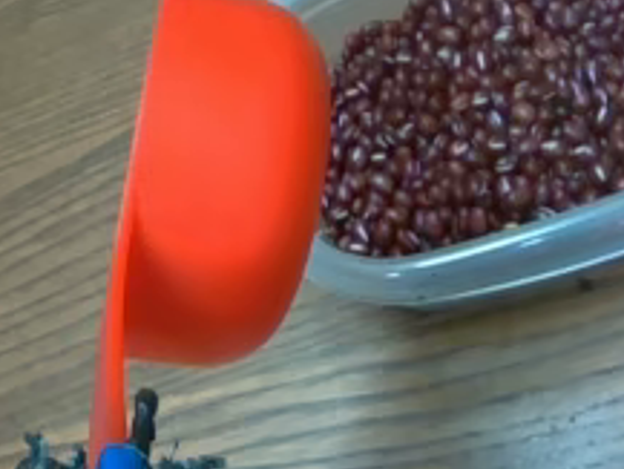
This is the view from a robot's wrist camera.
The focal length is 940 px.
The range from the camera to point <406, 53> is 30.7 centimetres.
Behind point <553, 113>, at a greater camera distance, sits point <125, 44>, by 12.1 centimetres.
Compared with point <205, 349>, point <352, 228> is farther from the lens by 15.7 centimetres.
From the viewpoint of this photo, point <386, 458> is 30.9 centimetres away.
